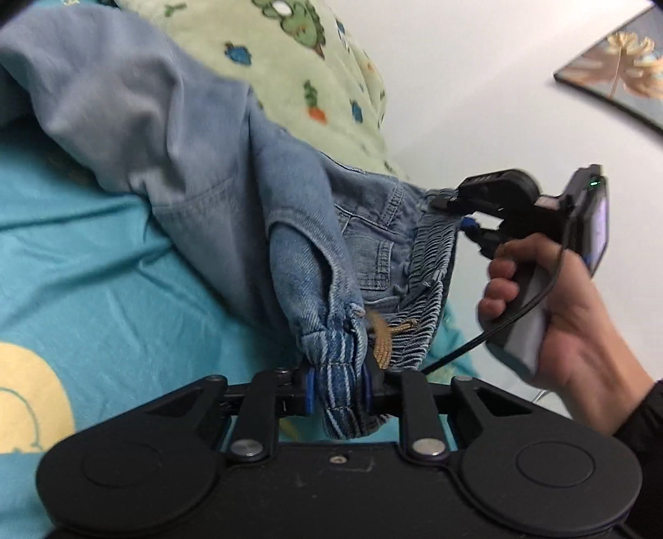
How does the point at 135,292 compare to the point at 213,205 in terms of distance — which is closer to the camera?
the point at 135,292

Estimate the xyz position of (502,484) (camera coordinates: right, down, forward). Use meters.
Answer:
(0.032, 0.039, 0.044)

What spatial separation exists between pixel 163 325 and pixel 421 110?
122.3 centimetres

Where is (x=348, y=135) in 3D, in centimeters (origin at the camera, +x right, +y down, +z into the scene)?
(1.7, -25.8, 49.3)

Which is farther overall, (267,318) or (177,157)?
(267,318)

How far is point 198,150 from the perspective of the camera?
0.160 meters

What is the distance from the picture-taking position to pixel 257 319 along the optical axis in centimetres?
21.2

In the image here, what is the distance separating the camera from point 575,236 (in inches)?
6.94

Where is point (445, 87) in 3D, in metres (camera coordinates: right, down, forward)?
(0.420, -0.777, 0.984)

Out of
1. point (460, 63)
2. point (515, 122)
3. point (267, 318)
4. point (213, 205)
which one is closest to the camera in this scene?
point (213, 205)

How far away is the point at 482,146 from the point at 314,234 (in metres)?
0.917

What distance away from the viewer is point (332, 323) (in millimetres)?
143

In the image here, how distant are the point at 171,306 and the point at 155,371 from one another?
4.5 centimetres

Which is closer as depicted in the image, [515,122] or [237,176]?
[237,176]

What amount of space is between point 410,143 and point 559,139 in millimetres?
646

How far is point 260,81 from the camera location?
0.381 meters

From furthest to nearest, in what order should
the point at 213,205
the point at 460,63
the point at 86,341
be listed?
1. the point at 460,63
2. the point at 213,205
3. the point at 86,341

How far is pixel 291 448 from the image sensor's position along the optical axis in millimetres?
60

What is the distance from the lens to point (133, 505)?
0.035 metres

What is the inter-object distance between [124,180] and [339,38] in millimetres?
642

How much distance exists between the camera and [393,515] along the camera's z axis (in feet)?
0.136

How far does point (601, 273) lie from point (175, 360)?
2.267 feet

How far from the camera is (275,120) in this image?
39.3 cm
